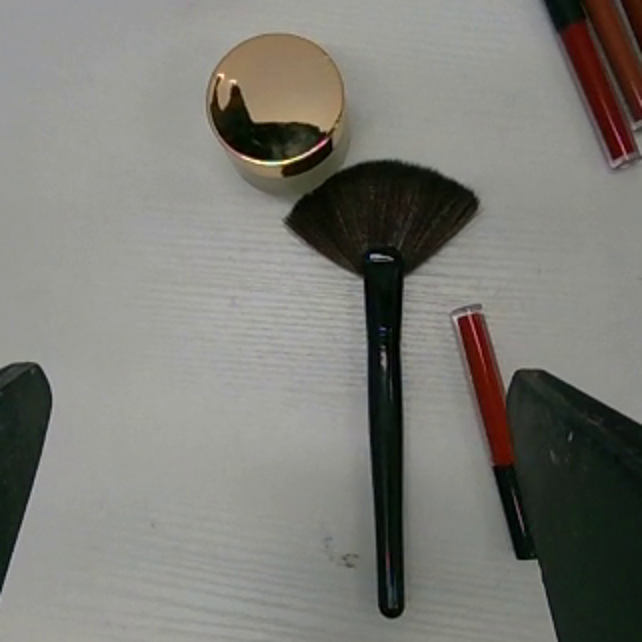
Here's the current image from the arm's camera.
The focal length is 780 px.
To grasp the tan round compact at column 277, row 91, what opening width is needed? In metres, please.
0.052
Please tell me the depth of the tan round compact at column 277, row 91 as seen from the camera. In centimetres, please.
30.5
